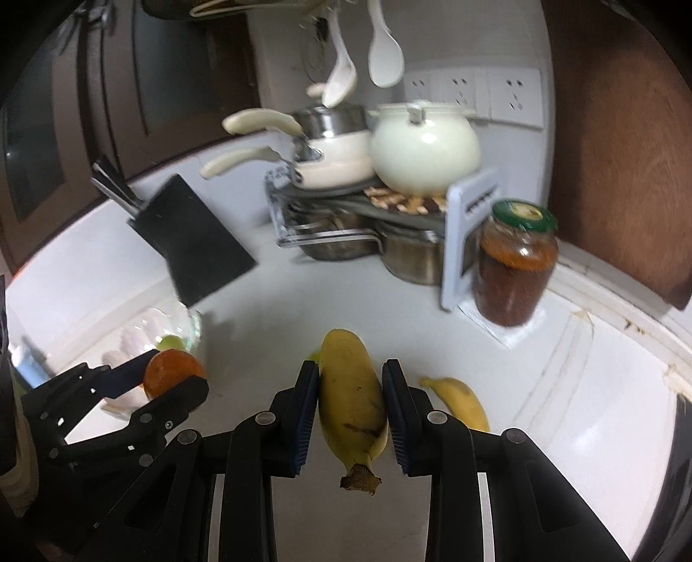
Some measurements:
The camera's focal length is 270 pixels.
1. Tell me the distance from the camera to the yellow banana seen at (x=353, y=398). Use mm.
103 mm
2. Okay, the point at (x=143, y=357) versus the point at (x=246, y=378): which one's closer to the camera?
the point at (x=143, y=357)
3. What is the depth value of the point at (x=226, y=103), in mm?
433 mm
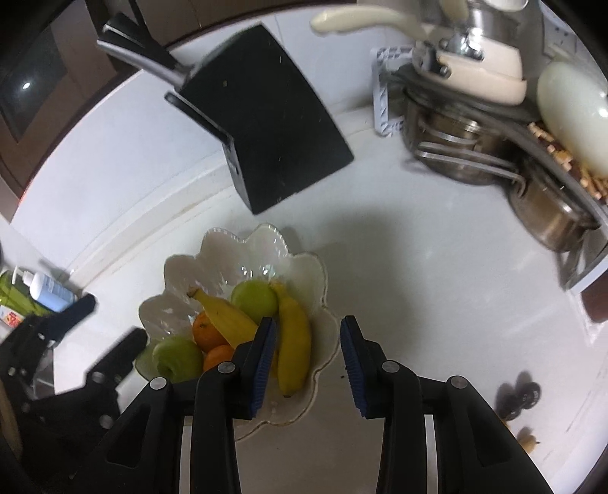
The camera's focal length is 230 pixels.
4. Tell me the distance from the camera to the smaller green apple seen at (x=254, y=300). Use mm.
188 mm
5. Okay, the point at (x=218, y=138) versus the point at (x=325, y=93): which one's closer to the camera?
the point at (x=218, y=138)
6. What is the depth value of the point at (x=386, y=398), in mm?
62 mm
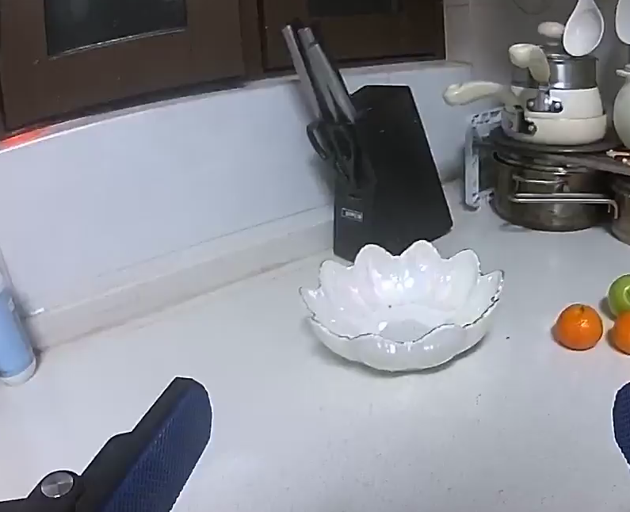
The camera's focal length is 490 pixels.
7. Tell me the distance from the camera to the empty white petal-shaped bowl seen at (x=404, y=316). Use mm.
519 mm
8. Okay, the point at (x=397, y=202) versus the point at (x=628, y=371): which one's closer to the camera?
the point at (x=628, y=371)
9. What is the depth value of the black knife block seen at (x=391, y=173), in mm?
611 mm
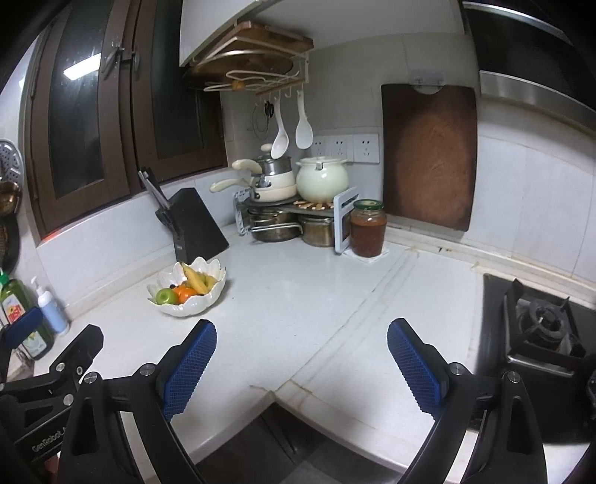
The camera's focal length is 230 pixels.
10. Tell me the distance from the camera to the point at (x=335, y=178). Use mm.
604 mm
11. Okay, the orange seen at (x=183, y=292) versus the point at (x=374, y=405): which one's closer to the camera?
the point at (x=374, y=405)
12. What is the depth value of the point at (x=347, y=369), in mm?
313 mm
